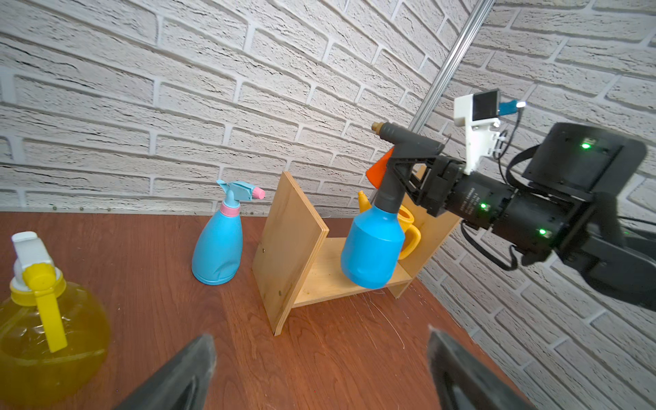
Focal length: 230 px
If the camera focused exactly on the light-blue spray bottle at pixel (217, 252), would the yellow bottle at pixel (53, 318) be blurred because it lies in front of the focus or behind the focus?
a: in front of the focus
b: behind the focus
a
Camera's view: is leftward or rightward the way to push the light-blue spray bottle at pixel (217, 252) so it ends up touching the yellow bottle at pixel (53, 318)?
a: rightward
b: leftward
b
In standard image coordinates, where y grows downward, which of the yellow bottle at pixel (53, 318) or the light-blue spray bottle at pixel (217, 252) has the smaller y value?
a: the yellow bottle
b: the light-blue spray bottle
b
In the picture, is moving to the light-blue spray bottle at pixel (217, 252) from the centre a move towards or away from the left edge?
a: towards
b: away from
a
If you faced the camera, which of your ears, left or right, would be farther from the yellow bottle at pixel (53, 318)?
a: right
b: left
b
